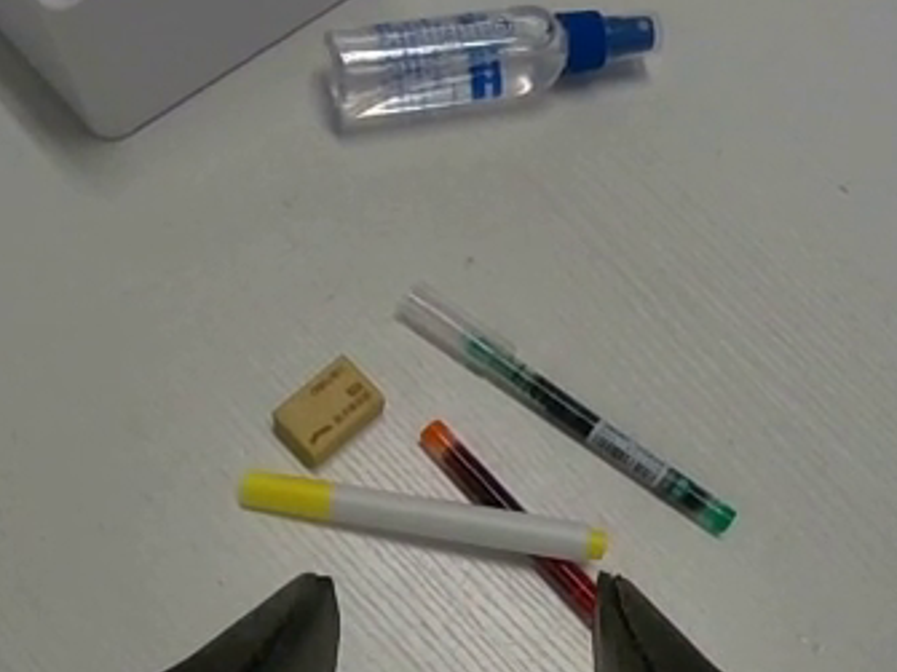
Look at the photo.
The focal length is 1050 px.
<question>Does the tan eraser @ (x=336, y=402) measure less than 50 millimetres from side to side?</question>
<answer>yep</answer>
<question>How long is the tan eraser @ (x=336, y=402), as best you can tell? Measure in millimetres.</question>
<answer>about 36 millimetres</answer>
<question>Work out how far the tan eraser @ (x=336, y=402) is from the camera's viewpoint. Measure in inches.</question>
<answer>about 14.1 inches</answer>
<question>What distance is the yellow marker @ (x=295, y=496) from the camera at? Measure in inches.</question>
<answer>about 13.8 inches</answer>
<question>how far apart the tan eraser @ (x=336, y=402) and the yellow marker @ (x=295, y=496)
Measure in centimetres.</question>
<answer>about 3.5 centimetres</answer>
